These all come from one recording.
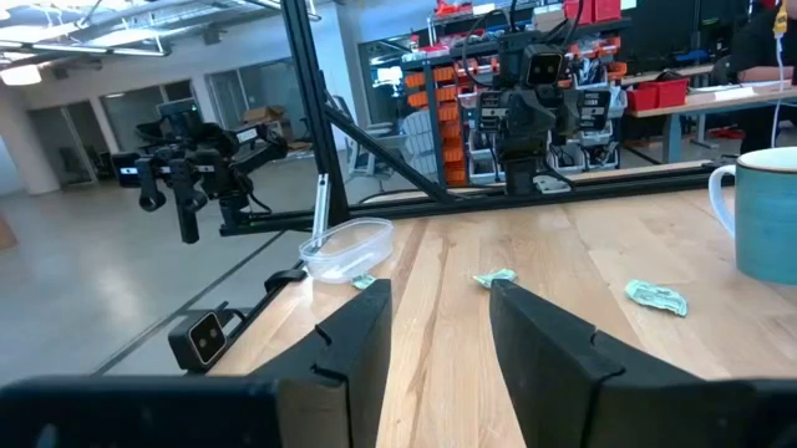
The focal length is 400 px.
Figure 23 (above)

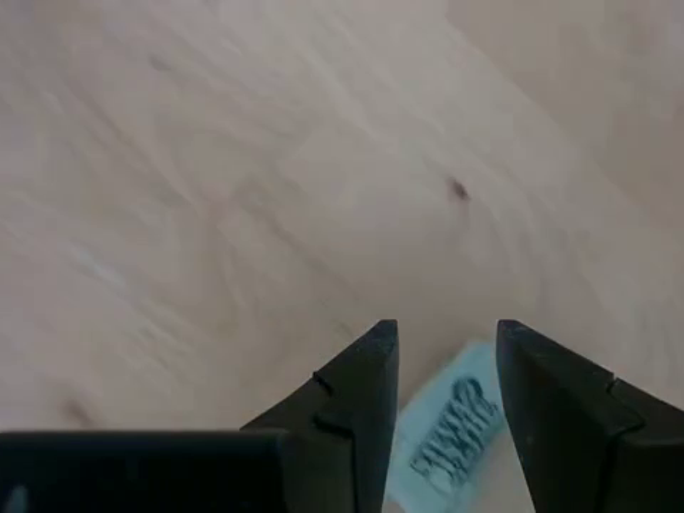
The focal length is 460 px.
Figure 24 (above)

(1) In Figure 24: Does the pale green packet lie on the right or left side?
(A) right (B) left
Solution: (A) right
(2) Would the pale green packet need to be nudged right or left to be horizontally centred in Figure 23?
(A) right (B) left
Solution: (B) left
